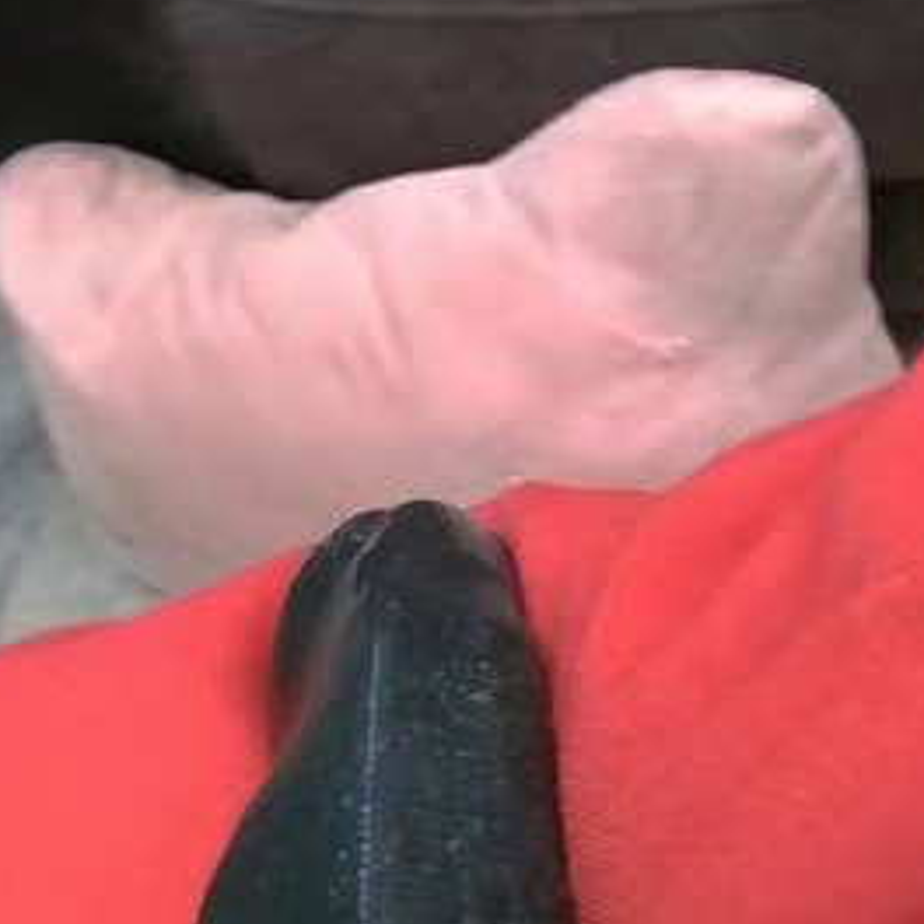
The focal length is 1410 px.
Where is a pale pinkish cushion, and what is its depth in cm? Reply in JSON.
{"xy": [589, 309], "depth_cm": 53.4}
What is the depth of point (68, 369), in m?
0.632
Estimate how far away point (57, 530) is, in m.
0.931
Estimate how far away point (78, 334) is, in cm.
62.2
